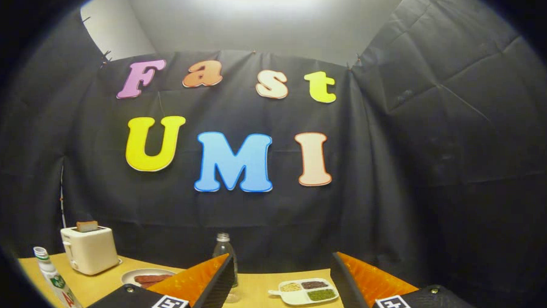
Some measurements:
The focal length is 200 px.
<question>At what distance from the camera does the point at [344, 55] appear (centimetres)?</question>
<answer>around 120.1 centimetres</answer>
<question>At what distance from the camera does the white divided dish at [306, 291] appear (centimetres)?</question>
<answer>around 42.5 centimetres</answer>
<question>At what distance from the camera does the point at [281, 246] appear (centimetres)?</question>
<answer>around 76.6 centimetres</answer>
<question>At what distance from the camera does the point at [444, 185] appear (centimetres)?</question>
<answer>around 55.1 centimetres</answer>
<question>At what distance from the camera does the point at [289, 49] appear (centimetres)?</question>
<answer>around 117.6 centimetres</answer>
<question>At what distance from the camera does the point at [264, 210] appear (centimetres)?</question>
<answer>around 81.3 centimetres</answer>
